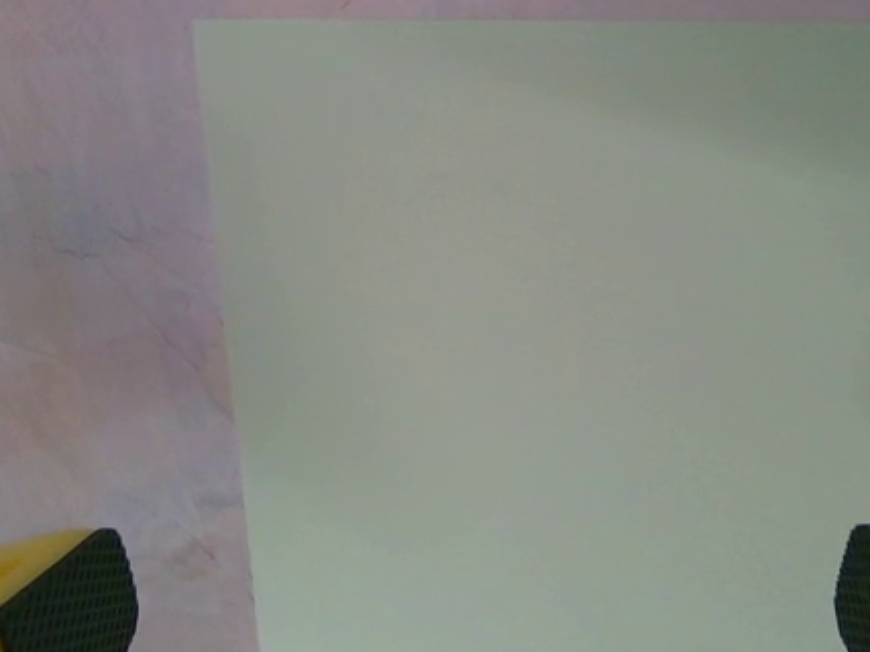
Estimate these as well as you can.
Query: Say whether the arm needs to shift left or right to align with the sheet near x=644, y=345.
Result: Right.
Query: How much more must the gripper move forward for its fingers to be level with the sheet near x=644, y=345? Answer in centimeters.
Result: About 4.2 cm.
